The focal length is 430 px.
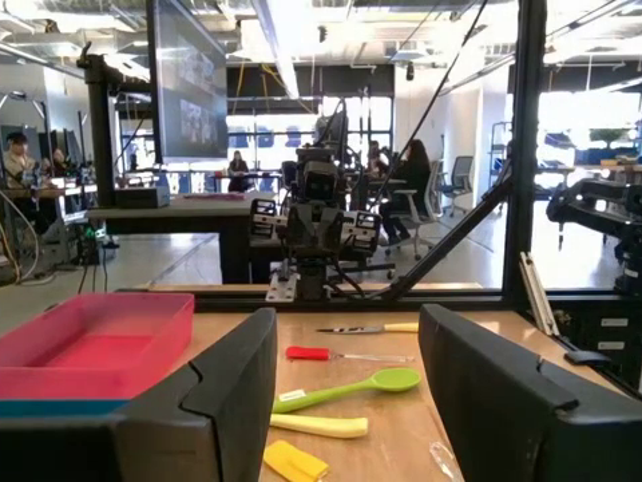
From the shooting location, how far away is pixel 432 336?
97 millimetres

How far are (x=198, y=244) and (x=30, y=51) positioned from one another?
2.98 m

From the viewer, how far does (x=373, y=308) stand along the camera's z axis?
2.580ft

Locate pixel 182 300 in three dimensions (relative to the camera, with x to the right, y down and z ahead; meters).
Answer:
(-0.209, 0.090, 0.643)

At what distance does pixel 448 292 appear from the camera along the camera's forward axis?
82.2 cm

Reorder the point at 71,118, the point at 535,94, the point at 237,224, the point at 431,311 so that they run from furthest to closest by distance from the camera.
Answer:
the point at 71,118, the point at 237,224, the point at 535,94, the point at 431,311

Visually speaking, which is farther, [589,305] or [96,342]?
[589,305]

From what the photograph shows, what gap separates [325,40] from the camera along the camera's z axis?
4750 mm

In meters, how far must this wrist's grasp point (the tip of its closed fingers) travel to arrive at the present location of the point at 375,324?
0.62

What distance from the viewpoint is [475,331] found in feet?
0.29

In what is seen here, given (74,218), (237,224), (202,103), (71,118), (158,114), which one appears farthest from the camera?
(71,118)

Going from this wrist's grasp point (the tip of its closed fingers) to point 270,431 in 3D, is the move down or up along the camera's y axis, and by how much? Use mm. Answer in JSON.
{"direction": "down", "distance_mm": 171}

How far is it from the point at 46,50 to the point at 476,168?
5.03 meters

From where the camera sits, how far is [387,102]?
5046 mm

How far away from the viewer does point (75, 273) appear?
12.835 ft

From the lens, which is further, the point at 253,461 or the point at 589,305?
the point at 589,305

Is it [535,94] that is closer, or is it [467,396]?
[467,396]

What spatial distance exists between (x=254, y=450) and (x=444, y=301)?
0.74 m

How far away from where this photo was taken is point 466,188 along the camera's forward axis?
15.806 feet

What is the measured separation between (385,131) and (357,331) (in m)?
4.66

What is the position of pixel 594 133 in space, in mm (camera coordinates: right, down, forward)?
(2829, -1114, 4572)

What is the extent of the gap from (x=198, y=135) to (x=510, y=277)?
3.285 feet

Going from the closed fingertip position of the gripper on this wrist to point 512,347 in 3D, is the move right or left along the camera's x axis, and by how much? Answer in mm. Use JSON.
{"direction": "right", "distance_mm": 30}

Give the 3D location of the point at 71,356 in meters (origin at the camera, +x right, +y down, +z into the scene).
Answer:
(-0.347, 0.161, 0.583)

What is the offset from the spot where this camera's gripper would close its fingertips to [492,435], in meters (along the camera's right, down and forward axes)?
(0.023, 0.012, -0.036)

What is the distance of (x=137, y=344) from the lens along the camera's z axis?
62.1 centimetres

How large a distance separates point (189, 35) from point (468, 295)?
1.03 m
